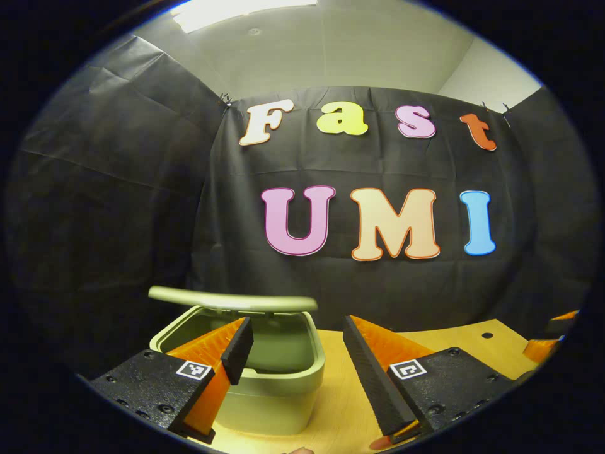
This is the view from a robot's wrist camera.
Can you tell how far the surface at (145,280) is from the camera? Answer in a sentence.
Along the camera's viewing axis, the surface at (145,280) is 52.5 cm out.

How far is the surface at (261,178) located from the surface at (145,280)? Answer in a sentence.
A straight line from the surface at (261,178) to the surface at (145,280) would be 66.1 cm long.

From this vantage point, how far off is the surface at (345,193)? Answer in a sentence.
From the lens, the surface at (345,193) is about 71.8 cm away.

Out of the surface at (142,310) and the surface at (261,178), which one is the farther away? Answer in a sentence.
Checking the surface at (142,310) against the surface at (261,178), the farther from the camera turns out to be the surface at (261,178).

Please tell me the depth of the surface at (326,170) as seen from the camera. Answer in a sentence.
Measured from the camera, the surface at (326,170) is 74.7 cm away.

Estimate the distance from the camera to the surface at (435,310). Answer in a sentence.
In camera coordinates, the surface at (435,310) has a depth of 59.1 cm.

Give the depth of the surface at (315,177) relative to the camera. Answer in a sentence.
The image puts the surface at (315,177) at a depth of 75.4 cm.

